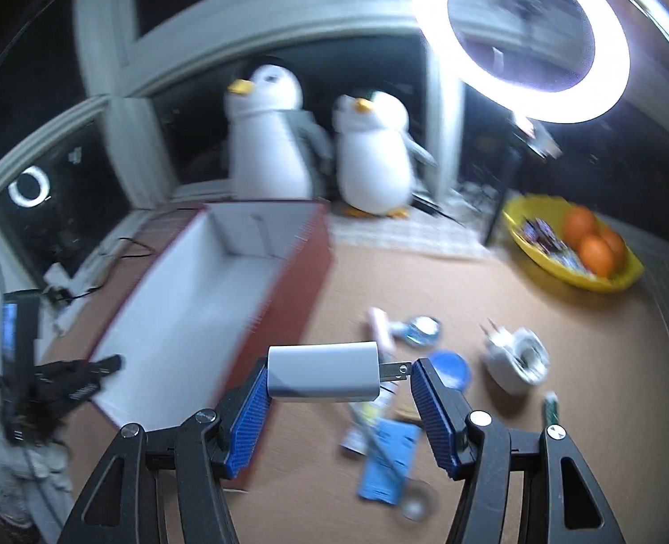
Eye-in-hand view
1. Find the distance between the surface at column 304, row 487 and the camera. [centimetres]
19.4 centimeters.
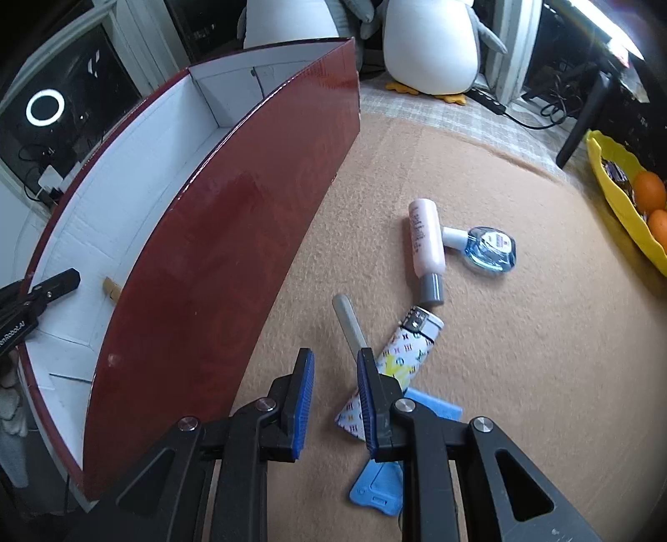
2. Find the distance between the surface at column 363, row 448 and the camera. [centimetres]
12.9 centimeters.
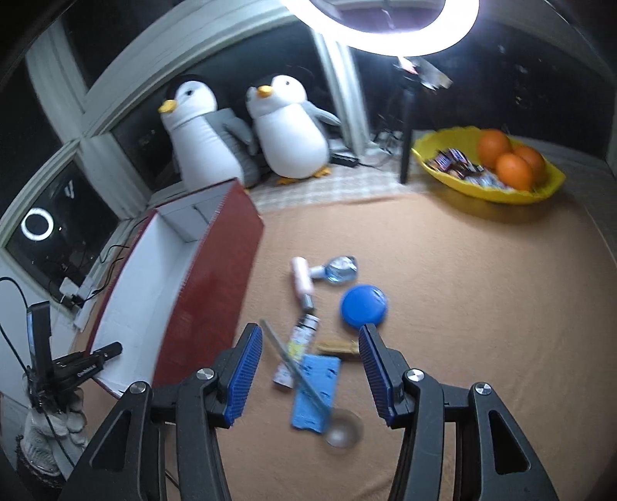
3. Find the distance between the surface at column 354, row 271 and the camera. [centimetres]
27.8 centimeters.
